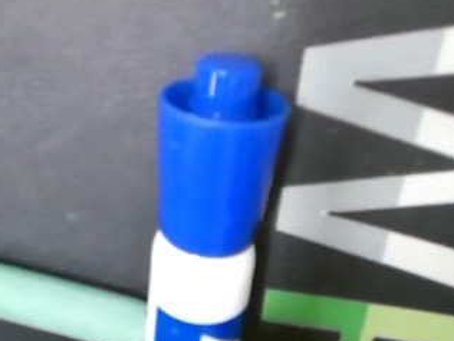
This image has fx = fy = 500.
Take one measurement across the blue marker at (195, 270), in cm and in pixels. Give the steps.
Real size ≈ 1.6 cm
Endpoints: (151, 267), (252, 274)
Size in pixels = √((252 − 151)² + (274 − 267)²) = 101 px
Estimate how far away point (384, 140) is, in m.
0.079
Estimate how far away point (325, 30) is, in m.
0.073
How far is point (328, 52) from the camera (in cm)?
7.5
